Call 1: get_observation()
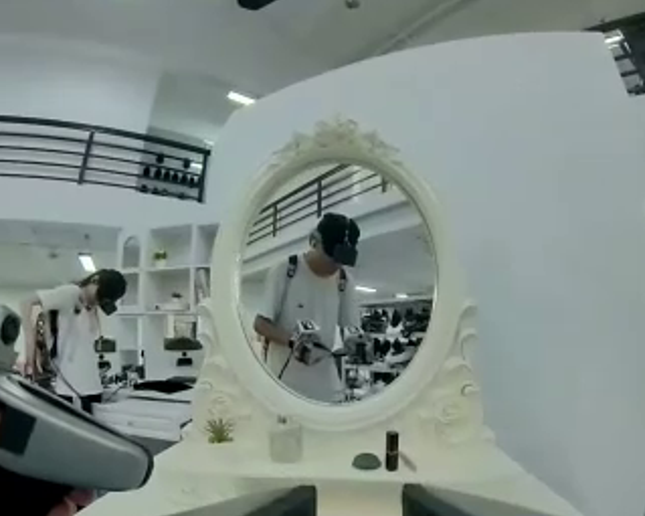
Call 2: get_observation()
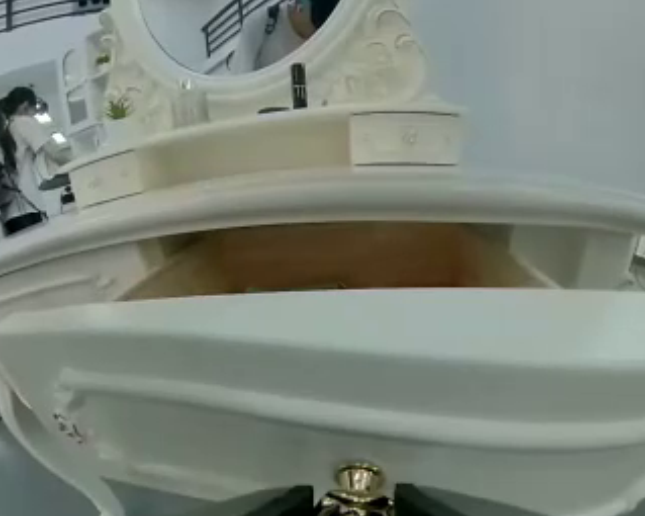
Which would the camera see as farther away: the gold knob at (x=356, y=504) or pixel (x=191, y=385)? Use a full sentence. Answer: Between the gold knob at (x=356, y=504) and pixel (x=191, y=385), the one lying at greater depth is pixel (x=191, y=385).
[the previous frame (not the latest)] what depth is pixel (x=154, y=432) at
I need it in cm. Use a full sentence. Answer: Measured from the camera, pixel (x=154, y=432) is 129 centimetres away.
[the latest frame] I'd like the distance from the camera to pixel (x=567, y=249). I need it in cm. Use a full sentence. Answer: The range from the camera to pixel (x=567, y=249) is 22 centimetres.
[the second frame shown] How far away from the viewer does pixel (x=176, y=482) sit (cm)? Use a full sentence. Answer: From where the picture was taken, pixel (x=176, y=482) is about 11 centimetres away.
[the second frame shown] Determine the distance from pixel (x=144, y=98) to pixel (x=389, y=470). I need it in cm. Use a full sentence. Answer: In the real scene, pixel (x=144, y=98) and pixel (x=389, y=470) are separated by 76 centimetres, point to point.
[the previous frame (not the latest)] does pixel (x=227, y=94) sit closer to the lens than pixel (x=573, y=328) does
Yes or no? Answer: no
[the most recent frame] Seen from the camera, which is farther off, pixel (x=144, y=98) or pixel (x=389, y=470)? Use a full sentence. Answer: Looking at pixel (x=144, y=98) and pixel (x=389, y=470), the one further back is pixel (x=144, y=98).
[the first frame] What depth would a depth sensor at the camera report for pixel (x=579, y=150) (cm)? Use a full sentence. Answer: The picture puts pixel (x=579, y=150) at a depth of 67 centimetres.
